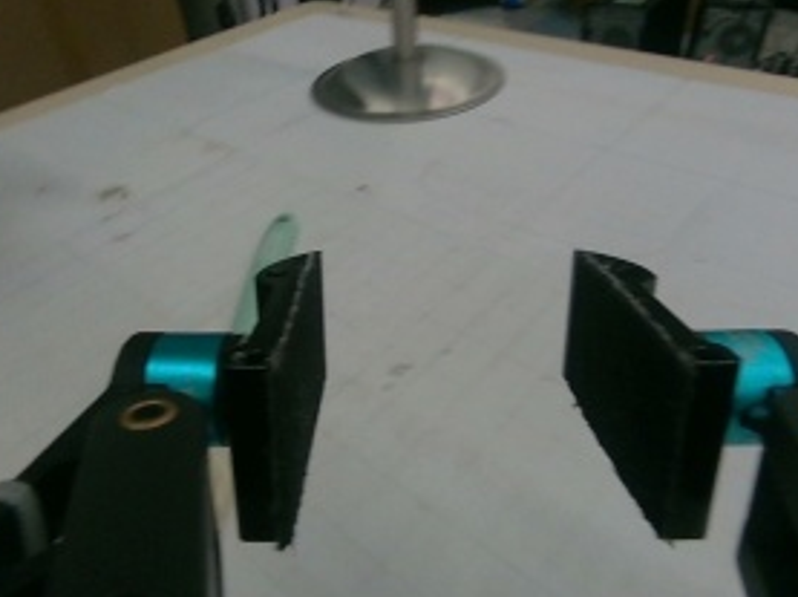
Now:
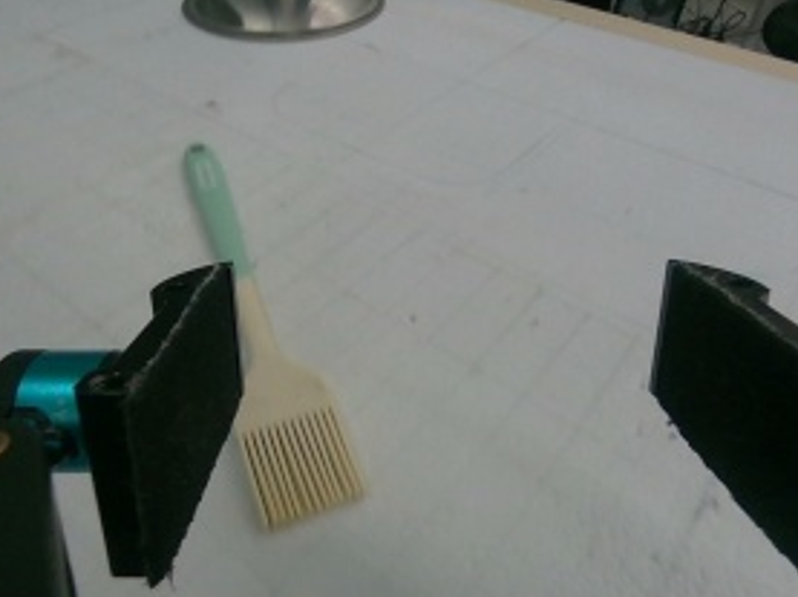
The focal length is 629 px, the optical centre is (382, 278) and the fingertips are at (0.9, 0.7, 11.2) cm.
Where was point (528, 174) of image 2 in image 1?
[701, 243]
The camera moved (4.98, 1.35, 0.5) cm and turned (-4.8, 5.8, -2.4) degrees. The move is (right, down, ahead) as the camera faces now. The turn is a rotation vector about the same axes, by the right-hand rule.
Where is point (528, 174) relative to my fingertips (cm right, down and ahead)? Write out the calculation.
Match in image 1: (701, 243)
Lens distortion: small
Corrected for the turn = (701, 243) rotated by (4.8, -5.8, 2.4) degrees = (629, 204)
Disparity in x = 629 - 528 = 101 px
Pixels from centre = 629 - 382 = 247 px
Depth = (focal length * move right - pixels from centre * move ahead) / disparity = (629 * 4.98 - 247 * 0.5) / 101 = (3132.42 - 123.5) / 101 = 3008.92 / 101 = 29.8 cm
Right of the camera = (x - centre x) * depth / focal length = (528 - 382) * 29.8 / 629 = 6.9 cm
Down from the camera = (y - centre y) * depth / focal length = (174 - 278) * 29.8 / 629 = -4.9 cm
From the fingertips = (right, down, depth) - fingertips = (6.9, -4.9, 29.8) - (0.9, 0.7, 11.2) = (6.0, -5.6, 18.6) cm
Between the fingers? no
